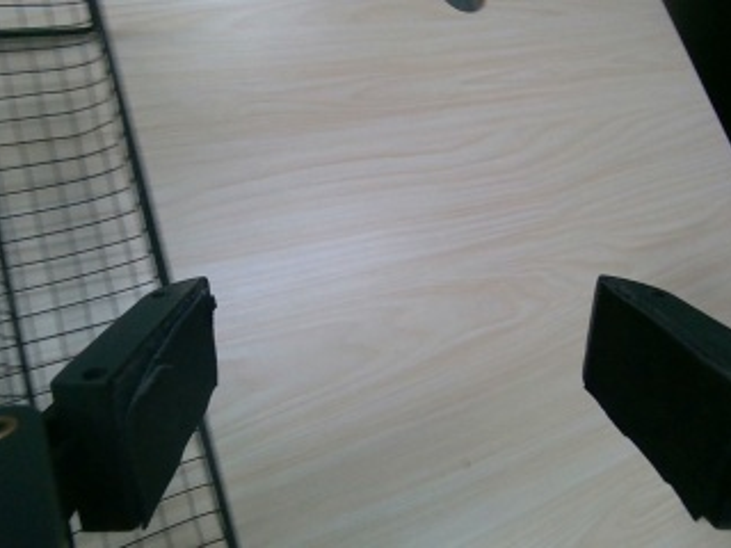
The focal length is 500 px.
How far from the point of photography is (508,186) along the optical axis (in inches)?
15.40

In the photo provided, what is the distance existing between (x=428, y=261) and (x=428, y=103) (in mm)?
128

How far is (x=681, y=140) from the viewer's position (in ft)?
1.563

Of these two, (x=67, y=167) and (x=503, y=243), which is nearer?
(x=67, y=167)

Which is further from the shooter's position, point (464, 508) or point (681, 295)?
point (681, 295)

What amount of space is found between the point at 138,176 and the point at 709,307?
1.507 ft

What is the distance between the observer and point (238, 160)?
0.321m

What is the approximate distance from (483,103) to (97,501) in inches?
15.76

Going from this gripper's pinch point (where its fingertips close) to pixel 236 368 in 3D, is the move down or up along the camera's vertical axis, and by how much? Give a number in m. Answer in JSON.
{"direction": "down", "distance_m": 0.048}

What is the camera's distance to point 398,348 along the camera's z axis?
0.327m

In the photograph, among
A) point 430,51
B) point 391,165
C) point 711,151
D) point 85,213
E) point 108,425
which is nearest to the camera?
point 108,425

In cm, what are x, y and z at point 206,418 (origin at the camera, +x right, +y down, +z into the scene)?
(-9.0, 8.2, 27.8)

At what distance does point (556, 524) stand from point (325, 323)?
206 mm

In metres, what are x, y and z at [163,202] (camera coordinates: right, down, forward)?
(-0.124, -0.044, 0.299)

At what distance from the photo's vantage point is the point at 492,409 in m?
0.338

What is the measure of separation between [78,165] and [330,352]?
188mm

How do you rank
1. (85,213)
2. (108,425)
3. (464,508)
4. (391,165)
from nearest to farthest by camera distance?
(108,425) < (85,213) < (464,508) < (391,165)

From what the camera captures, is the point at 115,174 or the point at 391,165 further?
the point at 391,165

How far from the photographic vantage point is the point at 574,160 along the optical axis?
0.423 metres

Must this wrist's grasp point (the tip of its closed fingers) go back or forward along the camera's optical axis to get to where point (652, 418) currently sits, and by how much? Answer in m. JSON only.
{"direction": "back", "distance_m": 0.033}

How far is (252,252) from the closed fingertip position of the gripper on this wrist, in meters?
0.212

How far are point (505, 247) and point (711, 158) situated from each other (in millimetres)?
269

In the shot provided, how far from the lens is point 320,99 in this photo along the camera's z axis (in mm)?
353

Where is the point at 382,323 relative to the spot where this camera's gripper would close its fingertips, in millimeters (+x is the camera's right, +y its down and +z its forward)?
(5, 25, 214)

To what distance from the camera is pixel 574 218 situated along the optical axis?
0.406 meters

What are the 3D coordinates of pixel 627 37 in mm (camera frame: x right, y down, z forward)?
(255, -231, 488)

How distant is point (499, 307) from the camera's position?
361 millimetres
